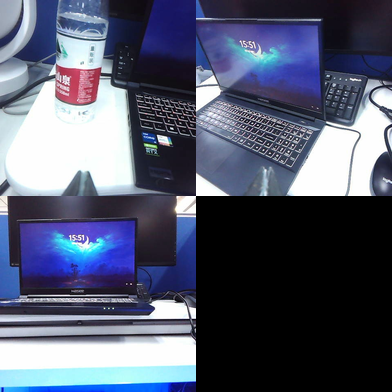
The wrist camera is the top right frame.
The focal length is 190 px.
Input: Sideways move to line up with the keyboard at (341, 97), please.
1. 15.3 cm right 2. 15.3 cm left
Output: 1
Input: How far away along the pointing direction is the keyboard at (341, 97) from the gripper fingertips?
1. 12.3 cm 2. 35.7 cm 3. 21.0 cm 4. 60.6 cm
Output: 2
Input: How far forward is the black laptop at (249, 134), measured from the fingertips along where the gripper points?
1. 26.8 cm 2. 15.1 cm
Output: 1
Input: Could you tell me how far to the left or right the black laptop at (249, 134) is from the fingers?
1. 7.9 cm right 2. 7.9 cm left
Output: 2
